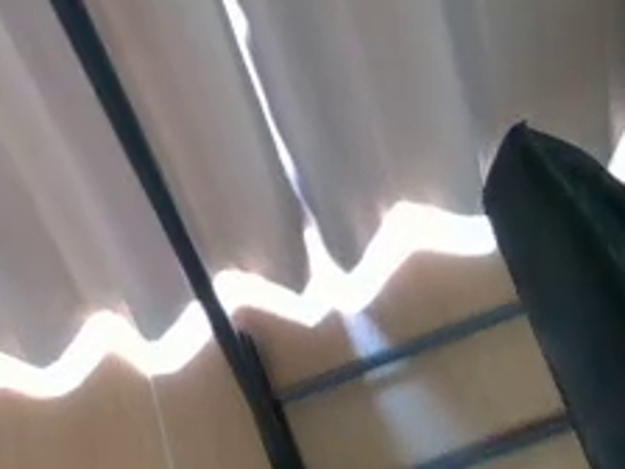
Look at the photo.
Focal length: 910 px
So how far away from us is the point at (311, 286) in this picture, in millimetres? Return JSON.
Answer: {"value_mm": 1303}
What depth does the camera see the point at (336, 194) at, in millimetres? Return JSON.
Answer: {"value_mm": 1192}
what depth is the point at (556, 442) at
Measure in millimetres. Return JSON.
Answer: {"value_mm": 1128}
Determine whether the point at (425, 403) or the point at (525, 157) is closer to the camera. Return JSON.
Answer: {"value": "point at (525, 157)"}
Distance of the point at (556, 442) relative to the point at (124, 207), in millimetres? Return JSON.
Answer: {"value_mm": 563}
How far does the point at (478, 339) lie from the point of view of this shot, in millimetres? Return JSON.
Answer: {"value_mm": 1224}
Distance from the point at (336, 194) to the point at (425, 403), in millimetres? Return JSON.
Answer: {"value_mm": 279}
